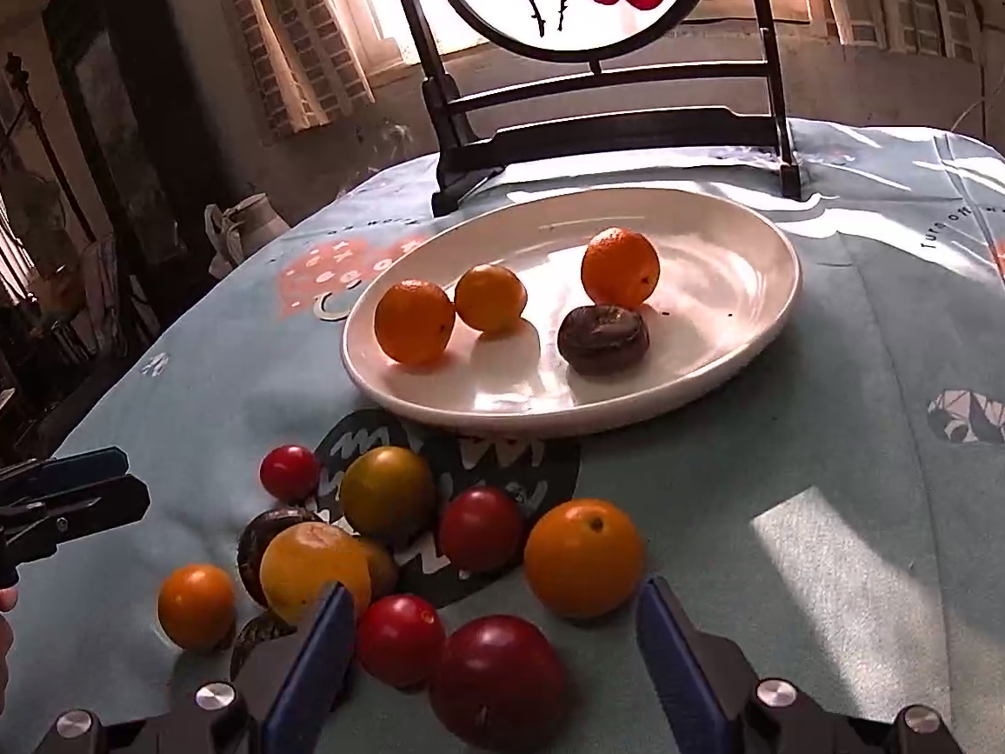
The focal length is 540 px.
Operator: need distance the dark red plum at (498, 682) to the black-framed round screen at (611, 121)
Robot: 50.8 cm.
Operator: How about the dark wrinkled passion fruit, does it exceed 2.3 cm across? (yes/no)
Robot: Yes.
Operator: Please report the distance between the lens and the dark wrinkled passion fruit.
Robot: 23.1 cm.
